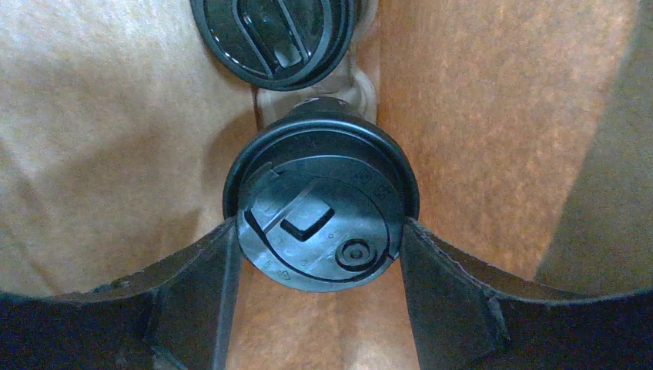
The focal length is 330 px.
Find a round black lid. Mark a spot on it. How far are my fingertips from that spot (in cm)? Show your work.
Where the fingertips would meet: at (321, 223), depth: about 15.0 cm
Round black lid: at (323, 196), depth: about 13.1 cm
Forward = object depth - fingertip depth = 13.1 - 15.0 = -1.9 cm
Right of the fingertips: about 0.1 cm
Down from the fingertips: about -1.3 cm
Total distance = sqrt(forward^2 + right^2 + down^2) = sqrt((-1.9)^2 + 0.1^2 + (-1.3)^2) = 2.3 cm
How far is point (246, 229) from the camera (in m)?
0.13
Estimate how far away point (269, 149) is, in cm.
13.3
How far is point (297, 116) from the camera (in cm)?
13.6
